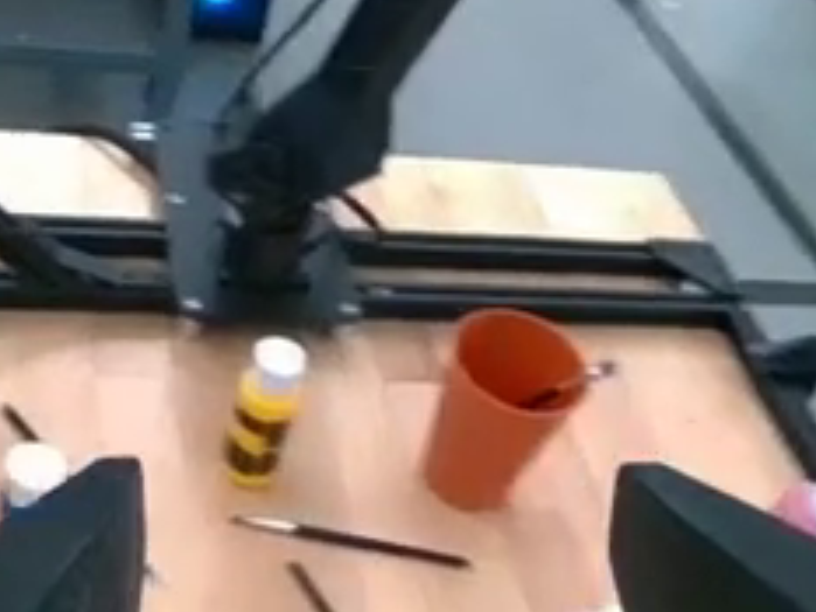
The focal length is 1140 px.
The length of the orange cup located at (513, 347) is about 4.6 inches.
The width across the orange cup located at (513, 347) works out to 2.5 inches.
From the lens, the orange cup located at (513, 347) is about 26.7 inches away.
